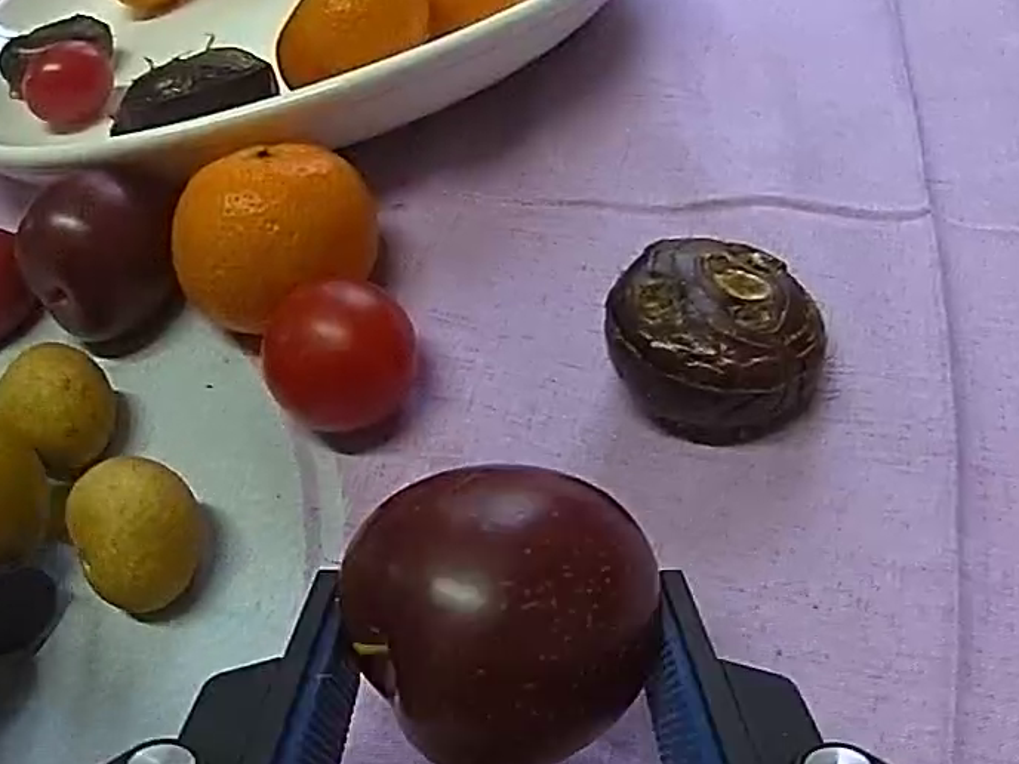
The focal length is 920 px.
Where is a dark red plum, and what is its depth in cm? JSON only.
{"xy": [501, 618], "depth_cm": 9.6}
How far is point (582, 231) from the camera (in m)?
0.209
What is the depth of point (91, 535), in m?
0.149
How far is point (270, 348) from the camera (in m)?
0.172
